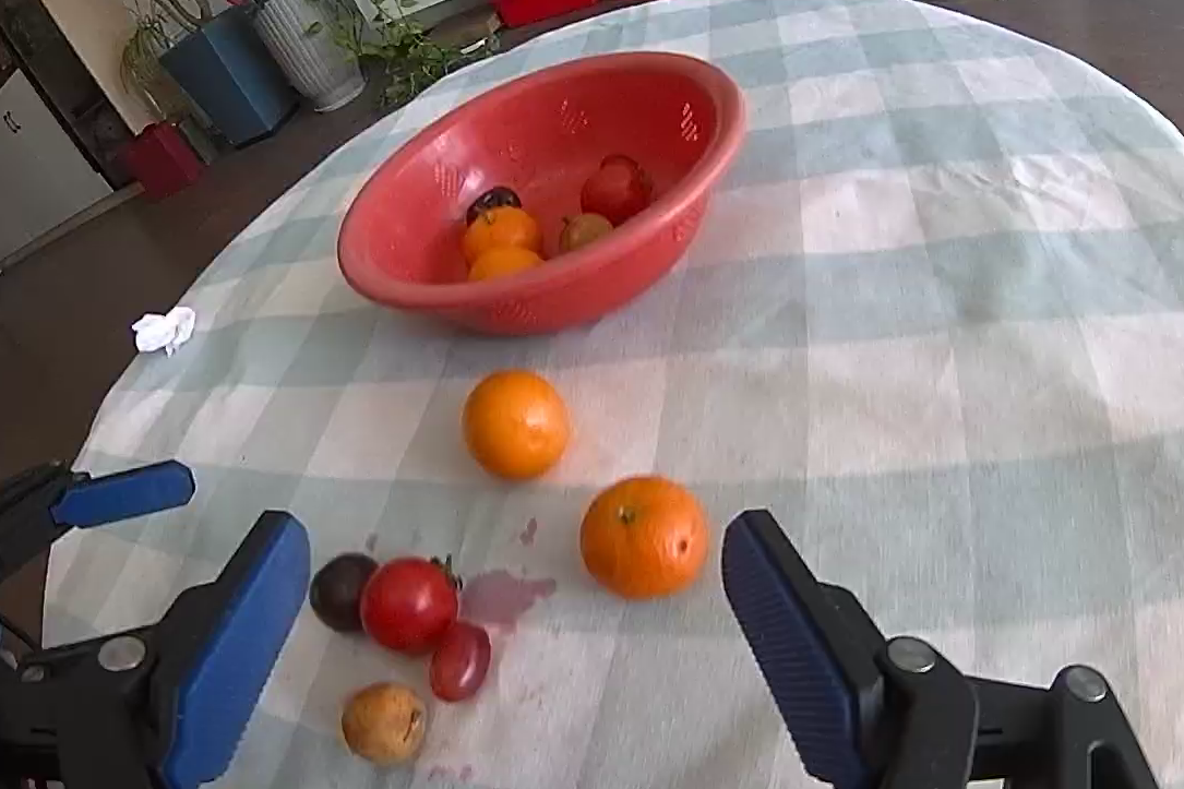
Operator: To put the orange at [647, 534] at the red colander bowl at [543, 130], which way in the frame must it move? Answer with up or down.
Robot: up
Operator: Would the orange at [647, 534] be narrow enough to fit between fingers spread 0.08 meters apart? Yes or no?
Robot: Yes
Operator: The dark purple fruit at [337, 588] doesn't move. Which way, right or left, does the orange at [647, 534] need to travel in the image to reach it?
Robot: left
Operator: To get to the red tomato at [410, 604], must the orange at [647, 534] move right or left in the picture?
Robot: left
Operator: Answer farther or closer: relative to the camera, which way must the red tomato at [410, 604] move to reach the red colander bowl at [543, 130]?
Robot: farther
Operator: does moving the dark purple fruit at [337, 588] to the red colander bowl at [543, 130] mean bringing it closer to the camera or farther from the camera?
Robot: farther
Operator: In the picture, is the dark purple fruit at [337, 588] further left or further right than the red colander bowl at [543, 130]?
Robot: left
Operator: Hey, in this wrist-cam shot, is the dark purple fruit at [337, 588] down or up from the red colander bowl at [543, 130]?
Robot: down
